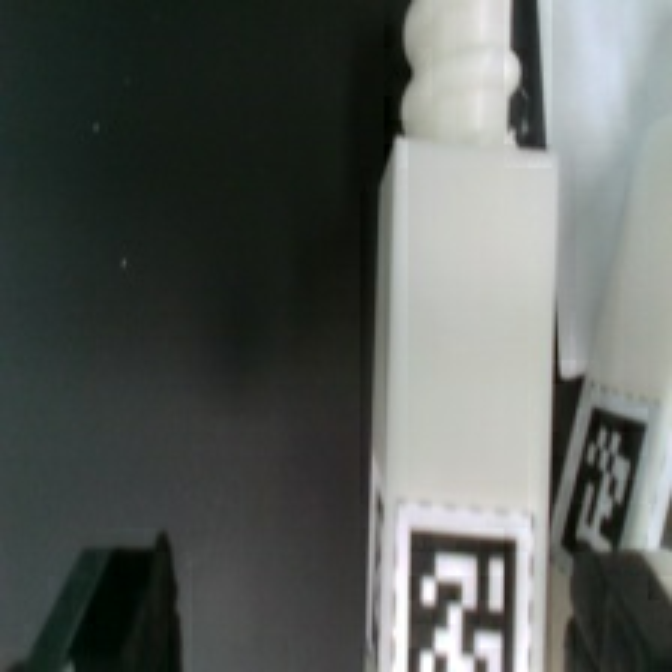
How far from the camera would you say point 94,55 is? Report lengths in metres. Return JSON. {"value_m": 0.117}
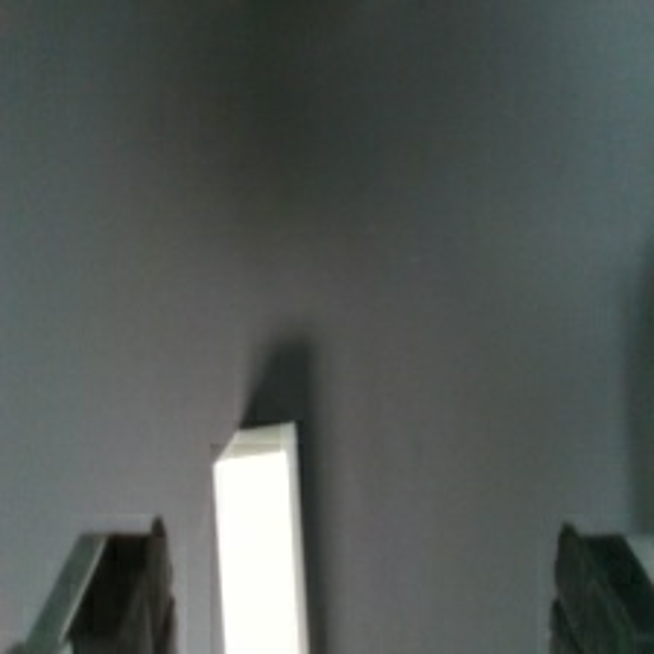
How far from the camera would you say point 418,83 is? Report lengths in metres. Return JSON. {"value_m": 0.160}
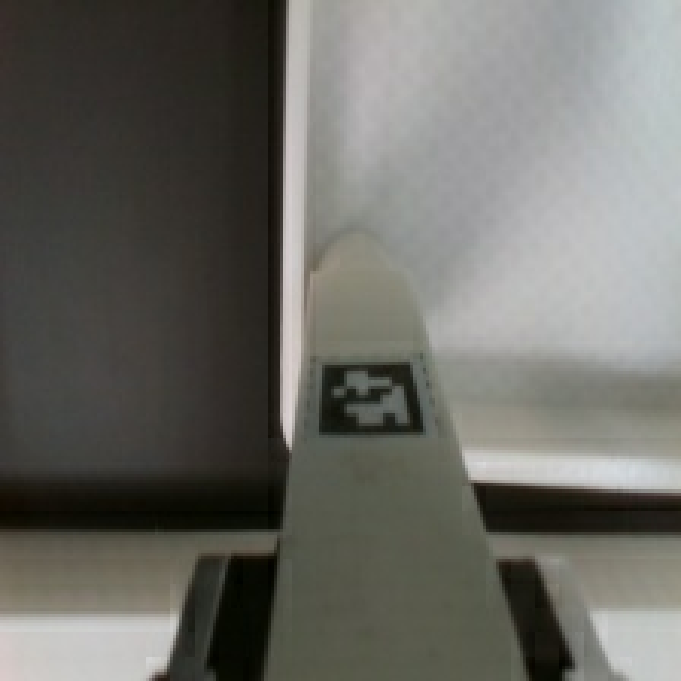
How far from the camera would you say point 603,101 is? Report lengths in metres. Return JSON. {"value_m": 0.170}
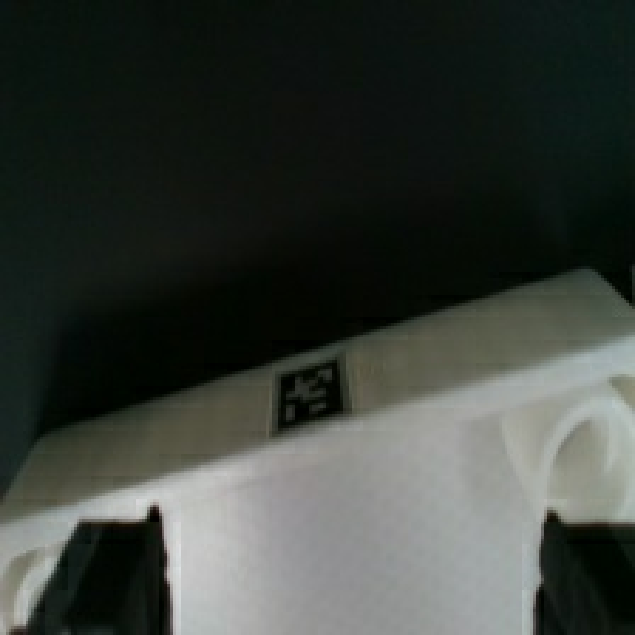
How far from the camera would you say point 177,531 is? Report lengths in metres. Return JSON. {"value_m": 0.164}
